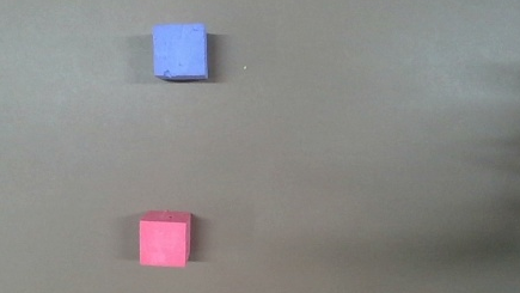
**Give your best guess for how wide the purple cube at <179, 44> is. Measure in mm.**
roughly 62 mm

